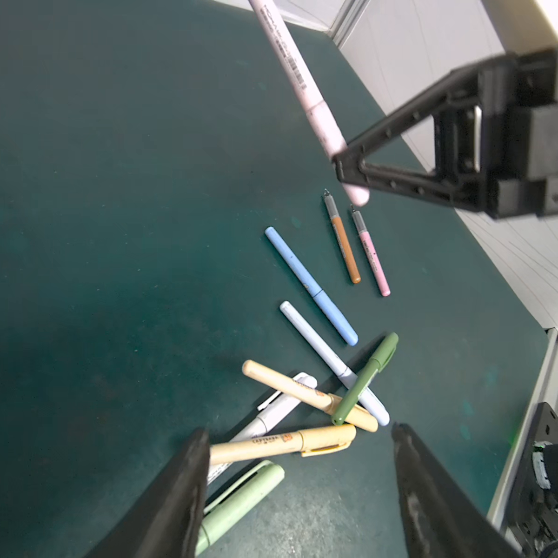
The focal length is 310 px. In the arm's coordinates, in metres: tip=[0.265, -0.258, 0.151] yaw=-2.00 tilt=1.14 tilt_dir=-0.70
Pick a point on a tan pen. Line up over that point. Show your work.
Tan pen: pixel (326, 401)
Going straight down, the gripper lands at: (181, 475)
Gap right in the picture ≈ 0.097 m
Gap up in the picture ≈ 0.047 m
Picture right, in the arm's axes = (cos(yaw), sin(yaw)) = (cos(-2.00), sin(-2.00)) = (-0.416, -0.909)
Picture up, in the arm's axes = (-sin(yaw), cos(yaw)) = (0.909, -0.416)
Move = gap right × picture right + gap up × picture up = 0.097 × (-0.416, -0.909) + 0.047 × (0.909, -0.416) = (0.002, -0.108) m
Target = tip + move = (0.265, -0.258) + (0.002, -0.108) = (0.267, -0.366) m
Length of the move = √(0.002² + (-0.108)²) = 0.108 m
Lined up before the move (within 0.02 m)? 0.108 ≥ 0.02, so no
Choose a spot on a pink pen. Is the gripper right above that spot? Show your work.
Pink pen: pixel (357, 215)
Going straight down, the gripper lands at: (181, 475)
Gap right in the picture ≈ 0.166 m
Gap up in the picture ≈ 0.273 m
Picture right, in the arm's axes = (cos(yaw), sin(yaw)) = (cos(-2.00), sin(-2.00)) = (-0.416, -0.909)
Picture up, in the arm's axes = (-sin(yaw), cos(yaw)) = (0.909, -0.416)
Move = gap right × picture right + gap up × picture up = 0.166 × (-0.416, -0.909) + 0.273 × (0.909, -0.416) = (0.179, -0.264) m
Target = tip + move = (0.265, -0.258) + (0.179, -0.264) = (0.444, -0.522) m
Length of the move = √(0.179² + (-0.264)²) = 0.319 m
Lined up (within 0.02 m)? 0.319 ≥ 0.02, so no
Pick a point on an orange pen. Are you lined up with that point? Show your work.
Orange pen: pixel (328, 200)
Going straight down, the gripper lands at: (181, 475)
Gap right in the picture ≈ 0.122 m
Gap up in the picture ≈ 0.276 m
Picture right, in the arm's axes = (cos(yaw), sin(yaw)) = (cos(-2.00), sin(-2.00)) = (-0.416, -0.909)
Picture up, in the arm's axes = (-sin(yaw), cos(yaw)) = (0.909, -0.416)
Move = gap right × picture right + gap up × picture up = 0.122 × (-0.416, -0.909) + 0.276 × (0.909, -0.416) = (0.200, -0.226) m
Target = tip + move = (0.265, -0.258) + (0.200, -0.226) = (0.465, -0.484) m
Length of the move = √(0.200² + (-0.226)²) = 0.302 m
Lined up (within 0.02 m)? 0.302 ≥ 0.02, so no
